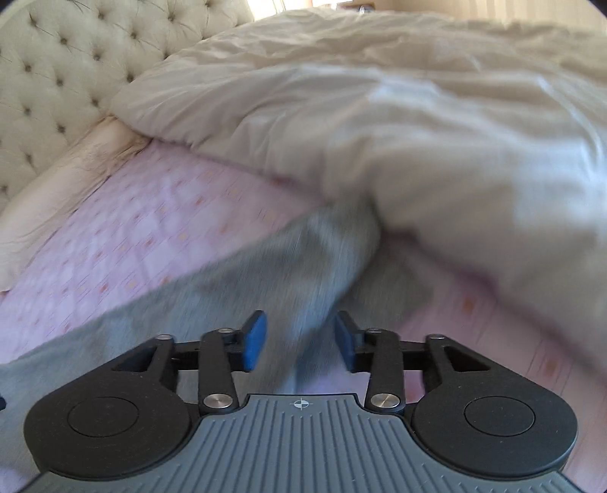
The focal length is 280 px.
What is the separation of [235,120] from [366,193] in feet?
0.788

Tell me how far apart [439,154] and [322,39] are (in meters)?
0.436

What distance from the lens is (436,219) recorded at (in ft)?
0.513

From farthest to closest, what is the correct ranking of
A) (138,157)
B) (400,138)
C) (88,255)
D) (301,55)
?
(138,157) → (301,55) → (88,255) → (400,138)

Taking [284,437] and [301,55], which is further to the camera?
[301,55]

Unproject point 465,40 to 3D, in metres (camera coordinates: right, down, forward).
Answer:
(0.284, -0.362, 0.314)

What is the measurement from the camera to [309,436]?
0.047 metres

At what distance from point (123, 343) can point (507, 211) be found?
30.3cm

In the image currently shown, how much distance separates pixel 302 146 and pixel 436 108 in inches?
4.79

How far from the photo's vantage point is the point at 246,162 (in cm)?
33.0

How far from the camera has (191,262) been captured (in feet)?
0.854

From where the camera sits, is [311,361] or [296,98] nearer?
[311,361]

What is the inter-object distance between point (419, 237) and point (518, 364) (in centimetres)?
10.9

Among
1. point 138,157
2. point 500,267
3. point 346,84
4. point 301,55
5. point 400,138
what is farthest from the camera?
point 138,157

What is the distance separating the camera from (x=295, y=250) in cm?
18.3

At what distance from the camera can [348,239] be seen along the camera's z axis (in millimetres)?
178

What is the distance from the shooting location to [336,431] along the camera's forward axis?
48 millimetres

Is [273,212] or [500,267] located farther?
[273,212]

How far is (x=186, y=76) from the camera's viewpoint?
1.613 ft

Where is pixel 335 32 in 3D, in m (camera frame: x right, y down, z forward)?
(0.084, -0.516, 0.511)

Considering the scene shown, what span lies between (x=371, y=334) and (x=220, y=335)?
0.051 meters

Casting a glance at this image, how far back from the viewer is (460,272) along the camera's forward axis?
17.3 cm

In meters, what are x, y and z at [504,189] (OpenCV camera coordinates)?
(0.116, -0.035, 0.125)
